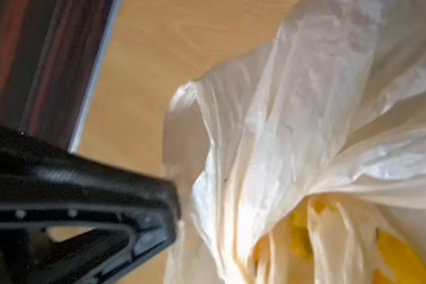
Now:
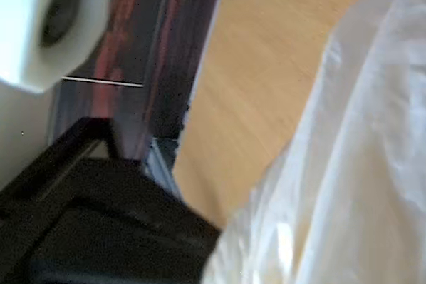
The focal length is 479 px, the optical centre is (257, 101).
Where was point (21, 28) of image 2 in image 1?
moved
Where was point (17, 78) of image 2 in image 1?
moved
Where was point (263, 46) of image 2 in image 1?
[149, 114]
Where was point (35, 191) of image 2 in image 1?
moved
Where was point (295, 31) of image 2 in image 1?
hidden
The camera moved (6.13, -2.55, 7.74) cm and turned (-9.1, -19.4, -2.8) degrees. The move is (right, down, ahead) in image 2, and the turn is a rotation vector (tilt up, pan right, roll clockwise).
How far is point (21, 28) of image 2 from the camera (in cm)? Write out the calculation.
In image 1: it moved, so can't triangulate
Depth ≈ 9.4 cm
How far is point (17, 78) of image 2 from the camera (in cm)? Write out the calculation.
In image 1: it moved, so can't triangulate
Depth ≈ 9.9 cm
